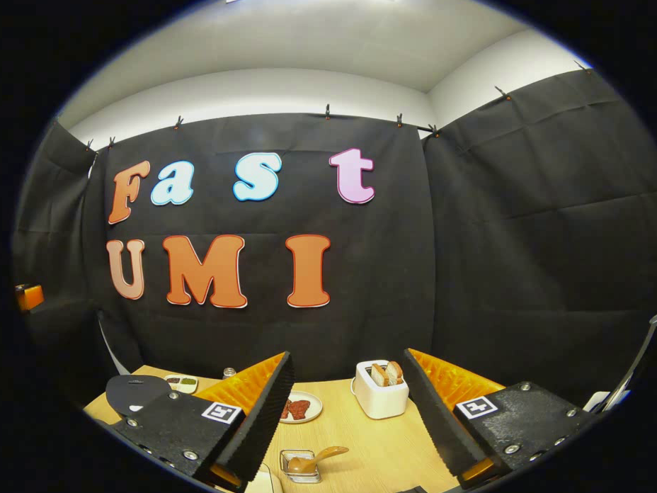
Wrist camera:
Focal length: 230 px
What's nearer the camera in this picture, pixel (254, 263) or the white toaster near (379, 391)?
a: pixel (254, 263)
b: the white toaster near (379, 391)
b
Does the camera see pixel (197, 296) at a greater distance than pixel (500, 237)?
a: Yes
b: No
a
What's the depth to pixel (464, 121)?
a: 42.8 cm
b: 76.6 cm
b
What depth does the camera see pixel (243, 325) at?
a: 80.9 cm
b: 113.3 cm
a
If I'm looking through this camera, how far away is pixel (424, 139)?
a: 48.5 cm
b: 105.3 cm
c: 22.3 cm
b
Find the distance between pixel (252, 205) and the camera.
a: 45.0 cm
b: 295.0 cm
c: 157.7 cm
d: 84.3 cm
d
